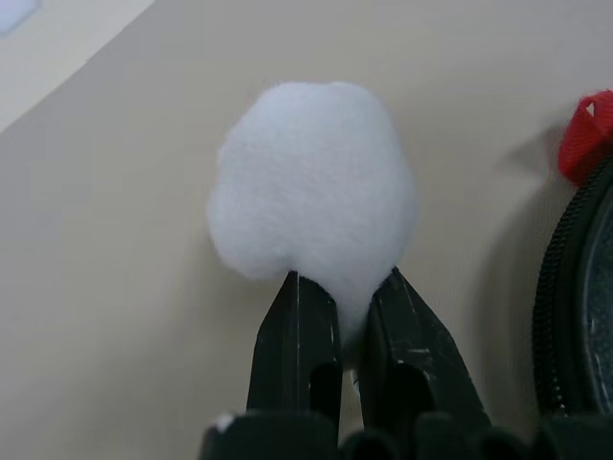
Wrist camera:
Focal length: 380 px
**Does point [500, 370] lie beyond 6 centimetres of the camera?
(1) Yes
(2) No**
(1)

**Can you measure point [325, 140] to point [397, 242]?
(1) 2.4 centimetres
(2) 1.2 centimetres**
(1)

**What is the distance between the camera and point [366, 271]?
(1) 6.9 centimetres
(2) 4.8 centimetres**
(1)

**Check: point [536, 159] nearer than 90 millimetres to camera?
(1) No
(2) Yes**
(1)

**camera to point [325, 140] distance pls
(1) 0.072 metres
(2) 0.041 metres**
(1)

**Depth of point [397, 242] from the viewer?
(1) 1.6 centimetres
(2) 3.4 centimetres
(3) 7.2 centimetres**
(3)

